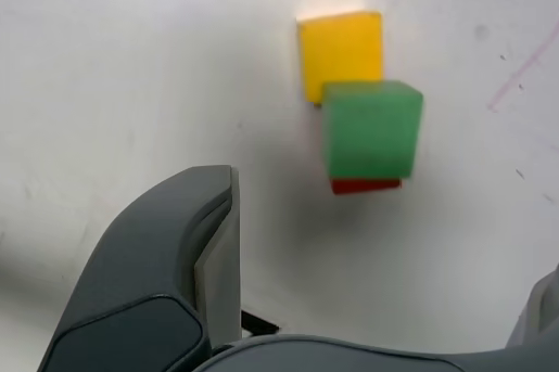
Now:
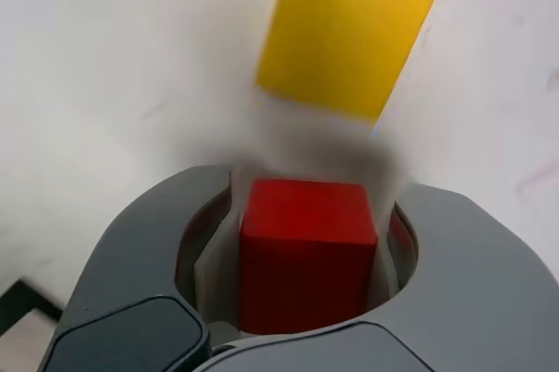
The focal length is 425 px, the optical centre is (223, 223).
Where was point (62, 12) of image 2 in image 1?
[179, 88]
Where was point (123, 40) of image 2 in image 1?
[215, 91]
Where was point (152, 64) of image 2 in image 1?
[235, 98]
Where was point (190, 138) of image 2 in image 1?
[268, 134]
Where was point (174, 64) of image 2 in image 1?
[247, 94]
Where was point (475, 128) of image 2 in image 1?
[436, 66]
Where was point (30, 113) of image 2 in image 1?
[170, 152]
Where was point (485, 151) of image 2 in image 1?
[448, 77]
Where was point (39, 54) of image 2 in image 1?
[170, 116]
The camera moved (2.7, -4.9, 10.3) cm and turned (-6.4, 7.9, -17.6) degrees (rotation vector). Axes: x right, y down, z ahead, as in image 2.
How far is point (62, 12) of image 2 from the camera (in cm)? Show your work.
In image 1: (179, 88)
Lens distortion: small
Without the rotation = (179, 88) rotated by (6.4, -7.9, 17.6) degrees = (170, 14)
Shift in x = 170 - 62 = 108 px
Pixels from centre = 170 - 223 = -53 px
Depth = (focal length × move right - pixels from centre × move ahead) / shift = (425 × 2.7 - (-53) × 10.3) / 108 = (1147.5 - (-545.9)) / 108 = 1693.4 / 108 = 15.7 cm
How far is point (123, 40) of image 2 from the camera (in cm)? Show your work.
In image 1: (215, 91)
Lens distortion: small
Without the rotation = (215, 91) rotated by (6.4, -7.9, 17.6) degrees = (205, 31)
Shift in x = 205 - 123 = 82 px
Pixels from centre = 205 - 223 = -18 px
Depth = (focal length × move right - pixels from centre × move ahead) / shift = (425 × 2.7 - (-18) × 10.3) / 82 = (1147.5 - (-185.4)) / 82 = 1332.9 / 82 = 16.3 cm
